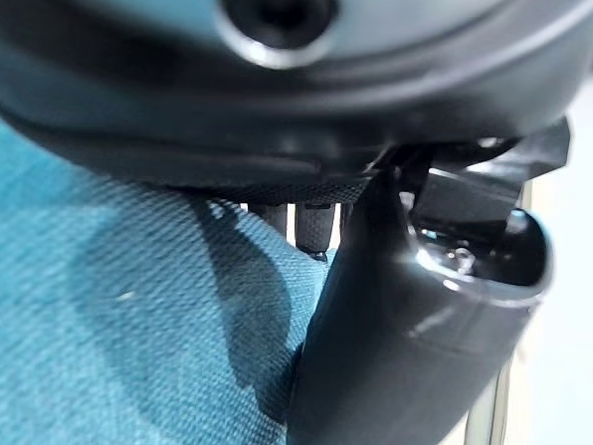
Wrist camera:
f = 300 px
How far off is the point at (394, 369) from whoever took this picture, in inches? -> 2.5 in
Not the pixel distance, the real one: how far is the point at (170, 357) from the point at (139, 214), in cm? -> 3.4 cm
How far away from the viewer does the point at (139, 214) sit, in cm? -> 7.1 cm
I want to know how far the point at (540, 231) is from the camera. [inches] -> 2.5 in
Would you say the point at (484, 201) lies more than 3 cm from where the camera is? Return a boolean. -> True
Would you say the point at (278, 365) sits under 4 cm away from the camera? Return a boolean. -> False
